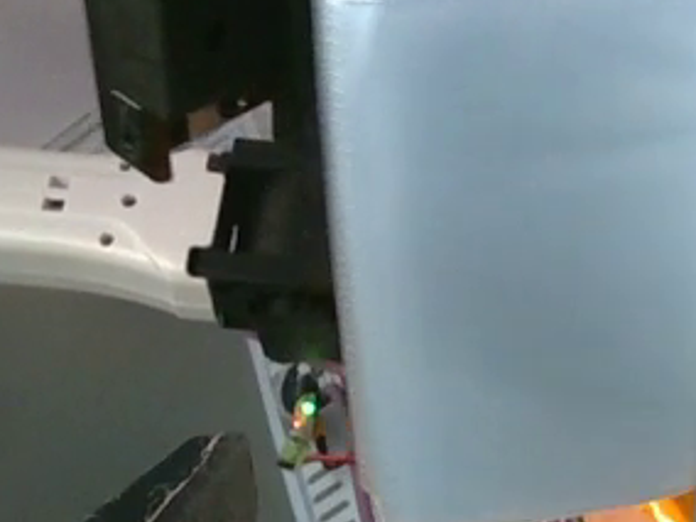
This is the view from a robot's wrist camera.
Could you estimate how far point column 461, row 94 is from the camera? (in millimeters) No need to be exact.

113

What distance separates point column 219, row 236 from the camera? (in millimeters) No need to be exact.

410

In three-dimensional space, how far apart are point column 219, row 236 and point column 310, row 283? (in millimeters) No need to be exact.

42

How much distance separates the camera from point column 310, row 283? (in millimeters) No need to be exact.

403

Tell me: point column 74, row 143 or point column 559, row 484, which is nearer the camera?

point column 559, row 484

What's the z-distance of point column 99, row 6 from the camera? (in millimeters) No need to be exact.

154

